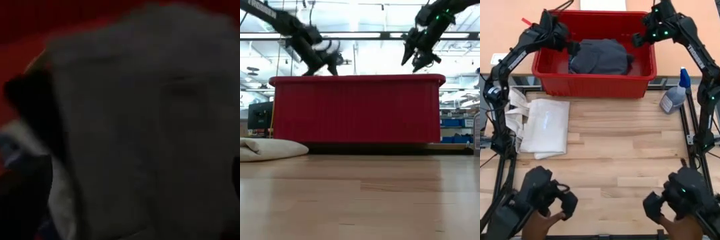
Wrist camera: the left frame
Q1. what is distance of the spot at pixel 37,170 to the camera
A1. 9 centimetres.

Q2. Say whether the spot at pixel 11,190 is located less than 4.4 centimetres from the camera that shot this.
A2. No.

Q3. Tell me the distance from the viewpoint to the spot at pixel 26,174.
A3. 8 centimetres.

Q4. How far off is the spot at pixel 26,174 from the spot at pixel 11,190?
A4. 1 centimetre.

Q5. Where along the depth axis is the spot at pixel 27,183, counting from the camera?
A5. 8 centimetres.

